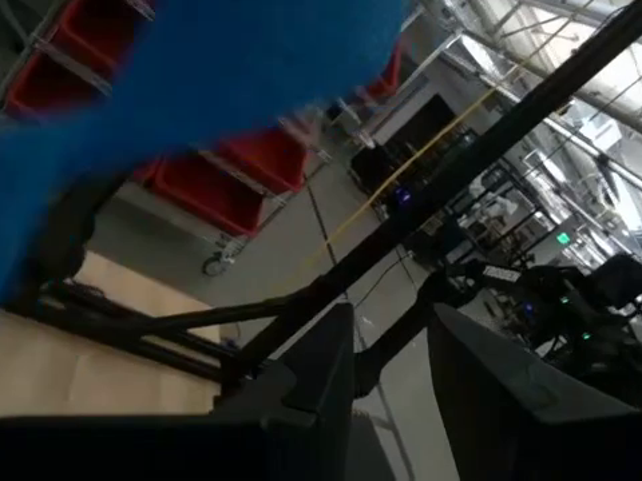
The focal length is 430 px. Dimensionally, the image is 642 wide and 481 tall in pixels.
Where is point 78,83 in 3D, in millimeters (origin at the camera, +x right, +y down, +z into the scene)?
(-957, -622, 1772)

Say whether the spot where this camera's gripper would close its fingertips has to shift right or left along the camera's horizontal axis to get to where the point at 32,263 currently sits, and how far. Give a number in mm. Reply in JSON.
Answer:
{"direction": "left", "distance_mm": 391}

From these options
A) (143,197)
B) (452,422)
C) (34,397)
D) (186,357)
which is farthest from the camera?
(143,197)

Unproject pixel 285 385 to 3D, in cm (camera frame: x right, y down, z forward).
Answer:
(-0.5, 2.1, 6.3)

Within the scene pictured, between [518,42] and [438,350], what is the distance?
493.5 cm

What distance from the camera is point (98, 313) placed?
0.69 m

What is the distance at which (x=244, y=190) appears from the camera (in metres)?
2.37

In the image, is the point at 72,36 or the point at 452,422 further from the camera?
the point at 72,36

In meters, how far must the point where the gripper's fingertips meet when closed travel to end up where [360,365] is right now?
0.84

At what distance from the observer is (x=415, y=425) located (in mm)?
2924

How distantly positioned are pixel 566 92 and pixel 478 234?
4.84 m

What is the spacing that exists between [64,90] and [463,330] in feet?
6.78

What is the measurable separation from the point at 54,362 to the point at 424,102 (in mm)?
4957

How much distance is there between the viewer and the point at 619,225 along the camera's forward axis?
15.002ft

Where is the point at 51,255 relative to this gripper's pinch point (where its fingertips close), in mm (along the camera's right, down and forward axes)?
(-354, -1, 453)

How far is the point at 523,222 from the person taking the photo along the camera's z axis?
498.5cm

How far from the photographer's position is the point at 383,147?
5.19 m

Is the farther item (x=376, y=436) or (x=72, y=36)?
(x=376, y=436)

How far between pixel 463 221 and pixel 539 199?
0.90 meters

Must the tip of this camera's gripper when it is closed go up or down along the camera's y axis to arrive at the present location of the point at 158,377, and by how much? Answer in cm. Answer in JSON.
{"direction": "down", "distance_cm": 20.0}

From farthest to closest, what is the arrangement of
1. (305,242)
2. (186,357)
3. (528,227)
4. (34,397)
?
(528,227) → (305,242) → (186,357) → (34,397)

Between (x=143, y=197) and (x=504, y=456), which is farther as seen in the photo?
(x=143, y=197)

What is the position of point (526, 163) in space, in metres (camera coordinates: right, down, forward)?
(2.384, -0.893, 4.862)

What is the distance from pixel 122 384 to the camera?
2.155 ft

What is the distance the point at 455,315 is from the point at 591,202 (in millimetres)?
5496

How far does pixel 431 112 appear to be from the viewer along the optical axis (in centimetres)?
497.6

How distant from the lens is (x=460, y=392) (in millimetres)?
78
